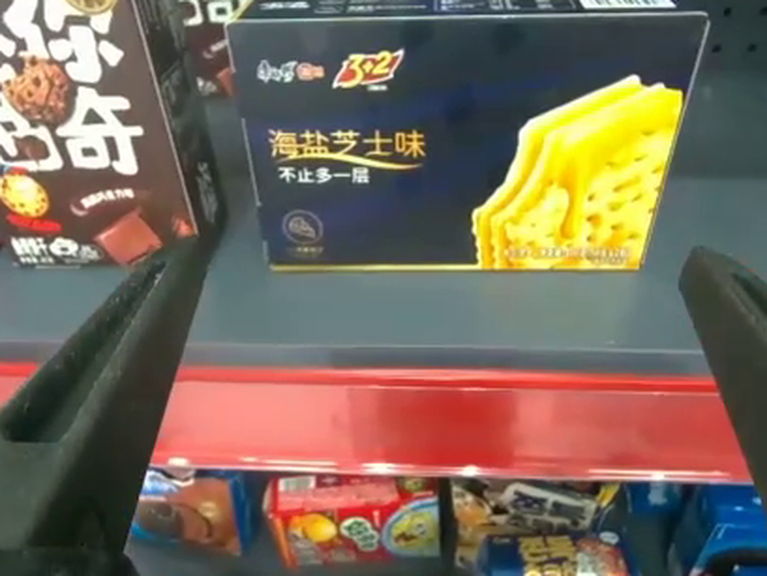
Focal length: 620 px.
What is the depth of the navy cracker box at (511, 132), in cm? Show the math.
Actual size: about 16.2 cm
Edges: (243, 131), (677, 134)
Apparent size = sqrt((677 - 243)^2 + (134 - 131)^2) = 434 px
Distance from the camera = focal length * actual size / apparent size = 620 * 16.2 / 434 = 23.1 cm
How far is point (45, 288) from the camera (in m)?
0.268
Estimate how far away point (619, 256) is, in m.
0.258
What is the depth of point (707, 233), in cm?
28.5
